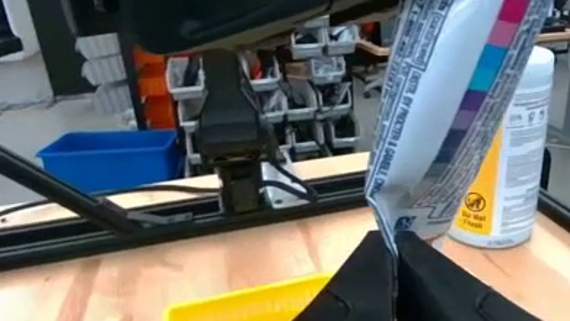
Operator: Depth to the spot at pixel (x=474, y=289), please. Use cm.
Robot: 7.1 centimeters.
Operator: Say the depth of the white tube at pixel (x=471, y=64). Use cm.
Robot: 7.5 centimeters.
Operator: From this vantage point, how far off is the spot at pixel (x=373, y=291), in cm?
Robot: 7.2 centimeters.
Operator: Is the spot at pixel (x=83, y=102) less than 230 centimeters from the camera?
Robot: No.
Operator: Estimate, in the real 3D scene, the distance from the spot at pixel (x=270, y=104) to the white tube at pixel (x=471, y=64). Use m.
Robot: 2.175 meters.
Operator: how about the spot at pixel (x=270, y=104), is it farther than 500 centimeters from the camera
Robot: No.
